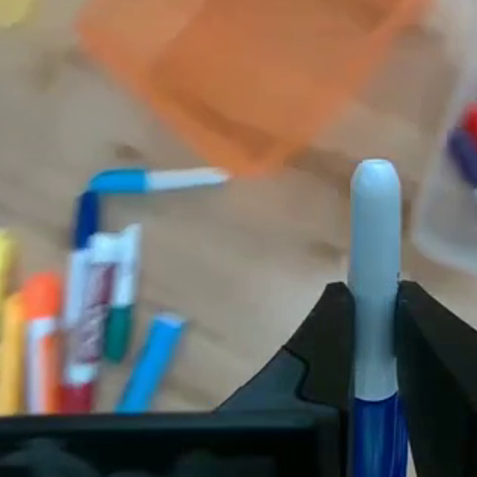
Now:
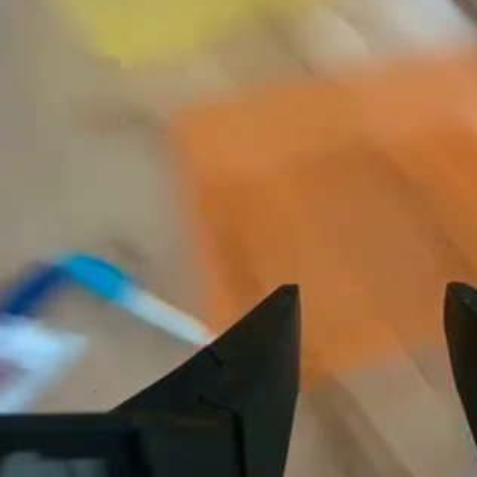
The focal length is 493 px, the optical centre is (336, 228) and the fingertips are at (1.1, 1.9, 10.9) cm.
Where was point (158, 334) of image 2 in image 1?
[185, 193]
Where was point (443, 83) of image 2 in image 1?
out of view
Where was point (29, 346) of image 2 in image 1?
[111, 247]
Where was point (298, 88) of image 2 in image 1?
out of view
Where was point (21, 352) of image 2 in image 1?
[110, 252]
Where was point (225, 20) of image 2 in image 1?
out of view
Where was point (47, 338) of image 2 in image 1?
[117, 237]
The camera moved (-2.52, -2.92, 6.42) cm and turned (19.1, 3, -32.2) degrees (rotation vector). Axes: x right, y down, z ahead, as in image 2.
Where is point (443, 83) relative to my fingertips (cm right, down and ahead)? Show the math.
In image 1: out of view, so can't triangulate
Estimated depth: about 30.5 cm
Right of the camera = (x - centre x) * depth / focal length = (443 - 336) * 30.5 / 493 = 6.6 cm
Down from the camera = (y - centre y) * depth / focal length = (83 - 228) * 30.5 / 493 = -9.0 cm
From the fingertips = (right, down, depth) - fingertips = (6.6, -9.0, 30.5) - (1.1, 1.9, 10.9) = (5.5, -10.9, 19.6) cm
Between the fingers? no
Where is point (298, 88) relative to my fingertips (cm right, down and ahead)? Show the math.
In image 1: out of view, so can't triangulate
Estimated depth: about 29.6 cm
Right of the camera = (x - centre x) * depth / focal length = (298 - 336) * 29.6 / 493 = -2.3 cm
Down from the camera = (y - centre y) * depth / focal length = (88 - 228) * 29.6 / 493 = -8.4 cm
From the fingertips = (right, down, depth) - fingertips = (-2.3, -8.4, 29.6) - (1.1, 1.9, 10.9) = (-3.4, -10.3, 18.7) cm
Between the fingers? no
